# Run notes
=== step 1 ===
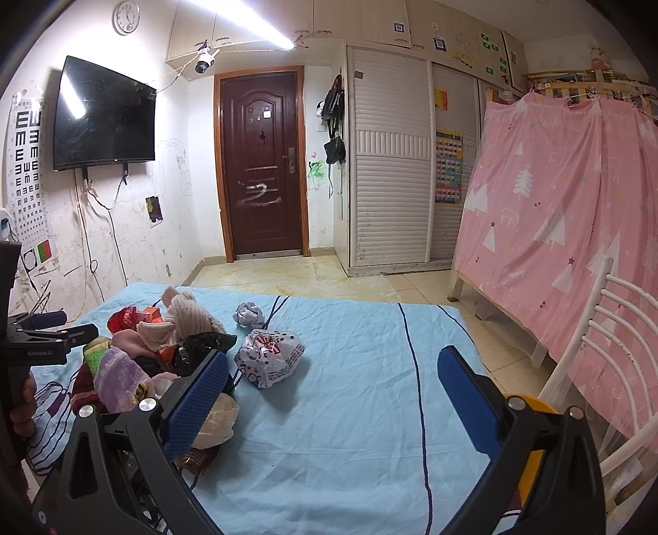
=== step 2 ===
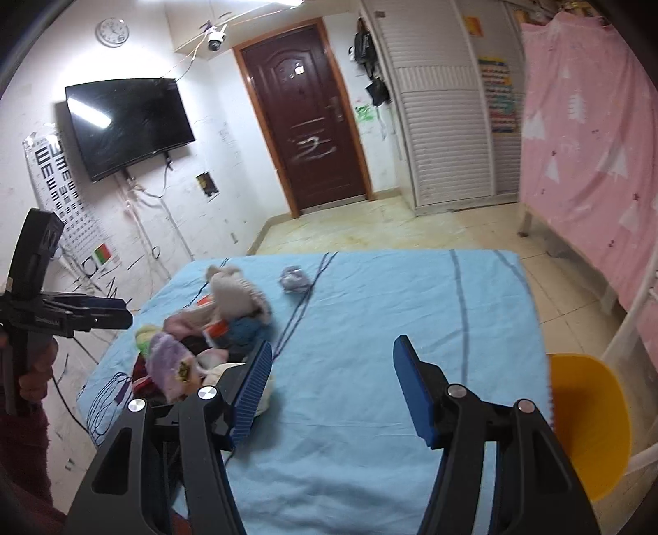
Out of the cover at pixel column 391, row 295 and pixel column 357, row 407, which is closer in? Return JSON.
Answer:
{"estimate": "pixel column 357, row 407"}
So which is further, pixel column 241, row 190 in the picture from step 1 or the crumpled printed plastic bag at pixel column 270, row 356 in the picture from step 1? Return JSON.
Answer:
{"estimate": "pixel column 241, row 190 in the picture from step 1"}
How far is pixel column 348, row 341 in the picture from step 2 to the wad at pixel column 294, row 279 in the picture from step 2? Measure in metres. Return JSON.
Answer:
{"estimate_m": 0.1}
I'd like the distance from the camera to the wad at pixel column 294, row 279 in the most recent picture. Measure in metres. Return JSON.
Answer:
{"estimate_m": 0.3}
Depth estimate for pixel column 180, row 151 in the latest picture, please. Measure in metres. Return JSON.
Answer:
{"estimate_m": 1.3}
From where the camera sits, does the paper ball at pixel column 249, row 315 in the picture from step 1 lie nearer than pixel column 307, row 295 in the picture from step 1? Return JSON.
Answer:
{"estimate": true}
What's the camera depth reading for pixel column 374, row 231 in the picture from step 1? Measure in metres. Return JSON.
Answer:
{"estimate_m": 2.1}
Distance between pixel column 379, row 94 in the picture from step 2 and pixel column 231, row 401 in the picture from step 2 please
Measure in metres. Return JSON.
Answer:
{"estimate_m": 2.0}
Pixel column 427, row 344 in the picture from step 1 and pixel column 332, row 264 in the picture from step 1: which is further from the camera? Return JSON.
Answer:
{"estimate": "pixel column 332, row 264 in the picture from step 1"}
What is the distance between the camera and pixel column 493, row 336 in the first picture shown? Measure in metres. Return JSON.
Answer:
{"estimate_m": 1.3}
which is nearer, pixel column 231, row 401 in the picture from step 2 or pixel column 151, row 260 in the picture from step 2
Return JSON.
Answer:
{"estimate": "pixel column 231, row 401 in the picture from step 2"}
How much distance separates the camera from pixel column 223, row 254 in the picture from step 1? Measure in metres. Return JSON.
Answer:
{"estimate_m": 2.5}
